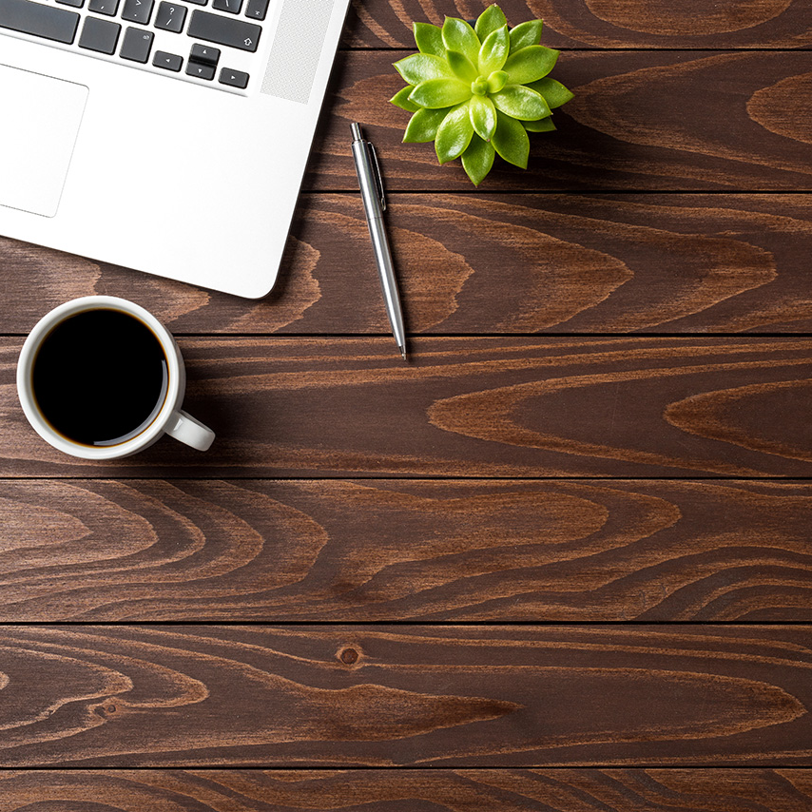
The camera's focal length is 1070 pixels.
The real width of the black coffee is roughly 8cm.
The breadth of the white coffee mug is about 9cm.
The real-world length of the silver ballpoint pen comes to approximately 14cm.
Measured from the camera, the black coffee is 59cm away.
